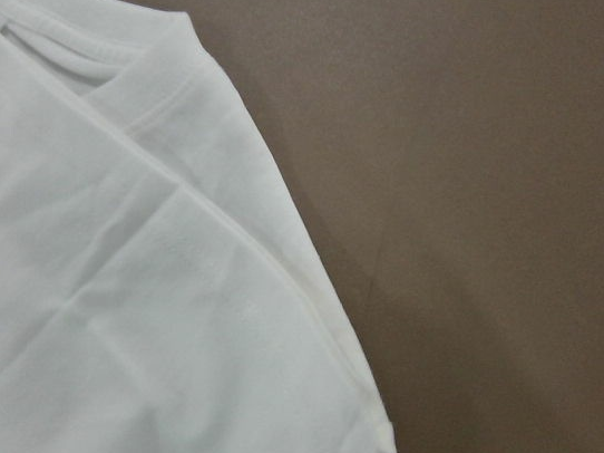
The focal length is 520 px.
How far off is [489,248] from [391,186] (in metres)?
0.043

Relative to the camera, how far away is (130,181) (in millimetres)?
205

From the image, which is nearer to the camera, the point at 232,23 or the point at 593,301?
the point at 593,301

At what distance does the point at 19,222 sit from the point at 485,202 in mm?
181

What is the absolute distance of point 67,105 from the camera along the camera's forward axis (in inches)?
8.42

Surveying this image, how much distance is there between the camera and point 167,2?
0.224m

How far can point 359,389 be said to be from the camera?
16.8 cm

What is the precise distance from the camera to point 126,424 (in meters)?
0.186

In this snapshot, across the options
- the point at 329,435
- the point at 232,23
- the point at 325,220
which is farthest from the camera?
the point at 232,23

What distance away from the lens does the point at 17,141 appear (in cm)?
21.4

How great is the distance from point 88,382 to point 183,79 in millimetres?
122

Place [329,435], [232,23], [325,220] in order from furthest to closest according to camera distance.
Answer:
1. [232,23]
2. [325,220]
3. [329,435]

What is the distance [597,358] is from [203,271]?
14.4 cm

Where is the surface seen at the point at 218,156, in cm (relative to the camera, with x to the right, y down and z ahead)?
(-3.3, -2.7, 20.4)

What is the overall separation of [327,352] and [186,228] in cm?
7.2

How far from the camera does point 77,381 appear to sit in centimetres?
19.4

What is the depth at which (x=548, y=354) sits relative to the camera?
0.584 feet

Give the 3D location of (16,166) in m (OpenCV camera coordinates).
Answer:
(-0.115, -0.024, 0.212)

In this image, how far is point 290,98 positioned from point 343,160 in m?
0.034

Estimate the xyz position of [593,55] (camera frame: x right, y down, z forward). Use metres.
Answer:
(0.113, -0.067, 0.196)

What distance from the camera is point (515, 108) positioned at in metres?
0.196

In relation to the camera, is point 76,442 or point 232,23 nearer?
point 76,442

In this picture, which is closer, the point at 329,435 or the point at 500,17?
the point at 329,435
